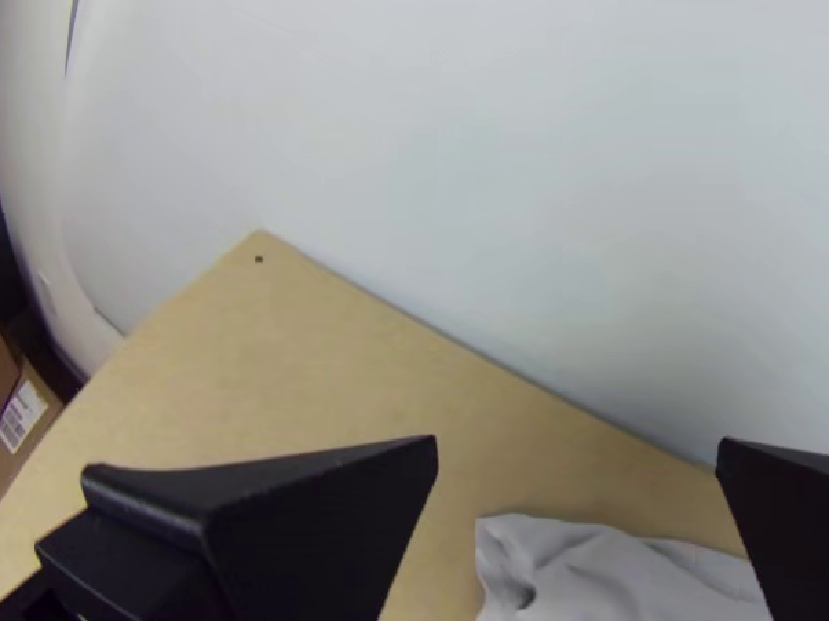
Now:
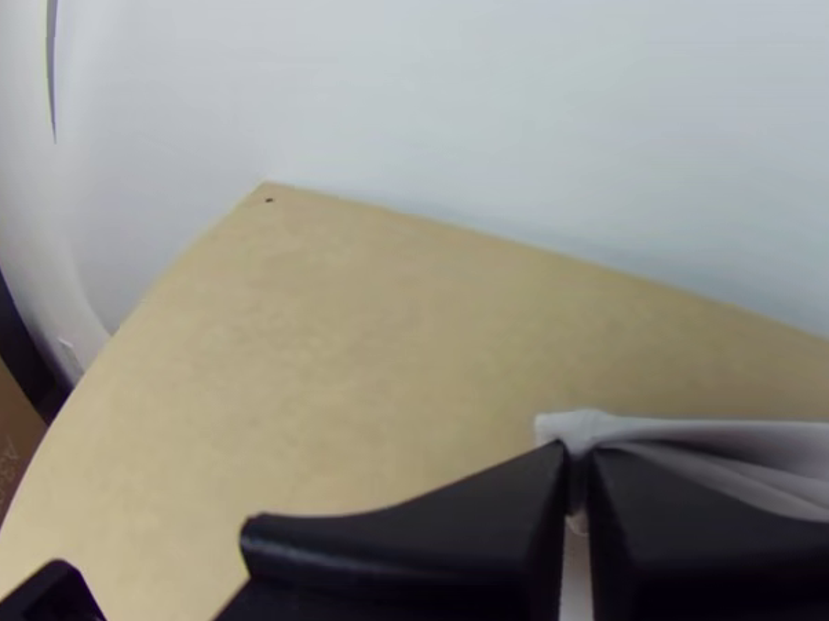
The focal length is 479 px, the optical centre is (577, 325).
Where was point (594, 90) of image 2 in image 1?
[634, 248]
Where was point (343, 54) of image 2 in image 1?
[365, 124]
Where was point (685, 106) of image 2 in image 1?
[725, 287]
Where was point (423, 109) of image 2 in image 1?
[441, 214]
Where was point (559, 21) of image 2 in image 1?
[618, 163]
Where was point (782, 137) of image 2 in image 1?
[814, 334]
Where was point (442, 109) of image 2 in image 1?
[462, 221]
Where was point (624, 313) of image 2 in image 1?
[604, 480]
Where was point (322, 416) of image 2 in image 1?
hidden
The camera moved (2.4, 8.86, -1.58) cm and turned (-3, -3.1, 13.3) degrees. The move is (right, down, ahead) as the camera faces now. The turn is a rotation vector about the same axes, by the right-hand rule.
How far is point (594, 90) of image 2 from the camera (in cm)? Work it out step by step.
Match in image 1: (634, 248)
Lens distortion: too large to triangulate
Estimated depth: about 29.0 cm
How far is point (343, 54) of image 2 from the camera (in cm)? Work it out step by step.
Match in image 1: (365, 124)
Lens distortion: too large to triangulate
Estimated depth: about 26.7 cm
